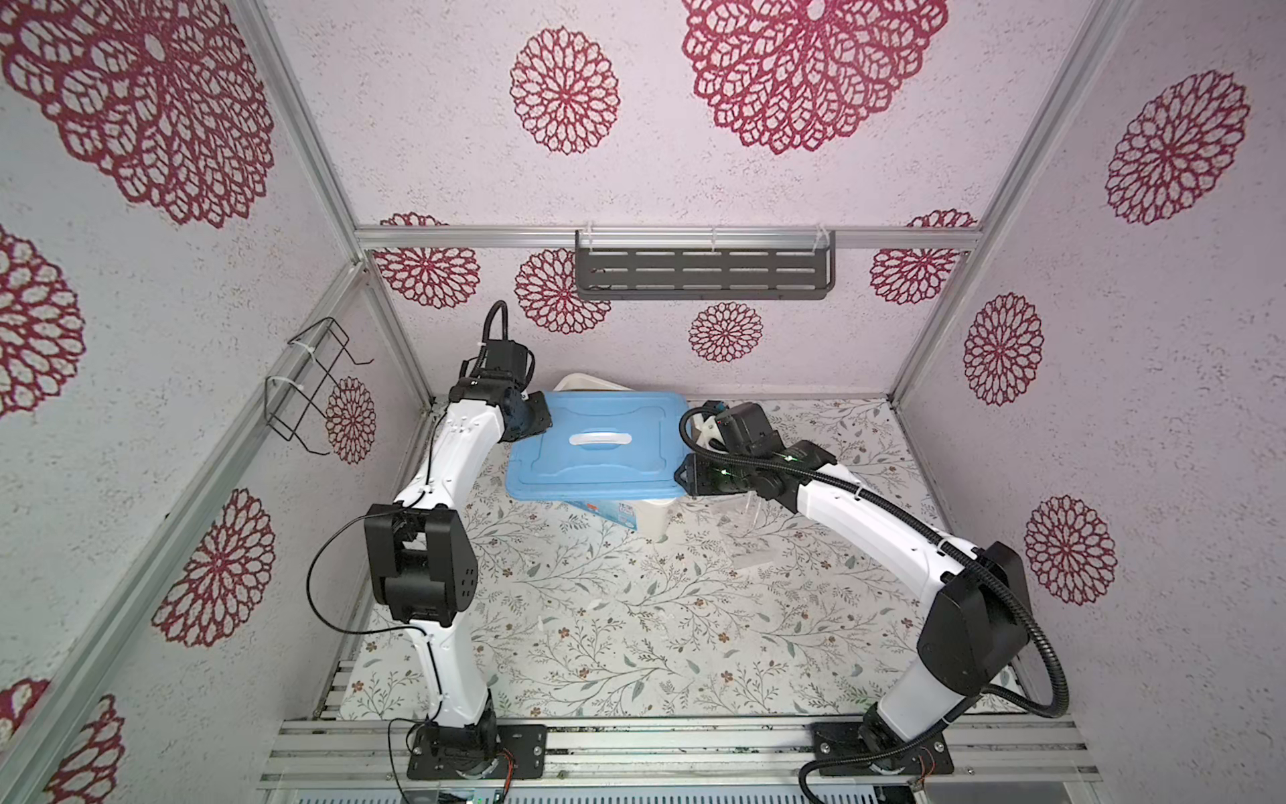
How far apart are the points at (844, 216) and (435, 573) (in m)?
0.926
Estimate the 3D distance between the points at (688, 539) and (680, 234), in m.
0.587
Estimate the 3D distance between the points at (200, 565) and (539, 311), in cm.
72.8
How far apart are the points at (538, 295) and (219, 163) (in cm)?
53.3
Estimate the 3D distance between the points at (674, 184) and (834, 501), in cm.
64.7
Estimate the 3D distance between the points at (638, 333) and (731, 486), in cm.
55.1
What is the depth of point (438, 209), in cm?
92.0
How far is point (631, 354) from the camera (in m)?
1.195
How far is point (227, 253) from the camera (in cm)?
67.6
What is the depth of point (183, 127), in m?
0.609
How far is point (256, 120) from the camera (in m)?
0.730
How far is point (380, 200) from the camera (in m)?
0.905
